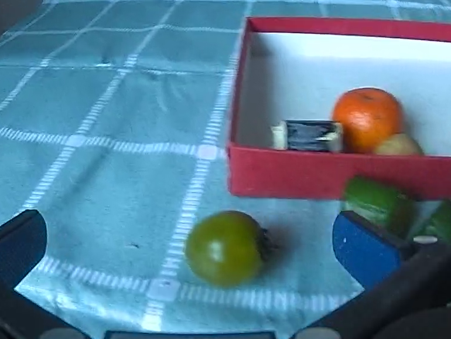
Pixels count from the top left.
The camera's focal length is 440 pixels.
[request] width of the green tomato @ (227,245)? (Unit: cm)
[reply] About 3.5 cm
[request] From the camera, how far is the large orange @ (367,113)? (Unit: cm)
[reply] About 23.3 cm
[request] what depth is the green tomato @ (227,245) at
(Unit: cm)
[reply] About 17.0 cm
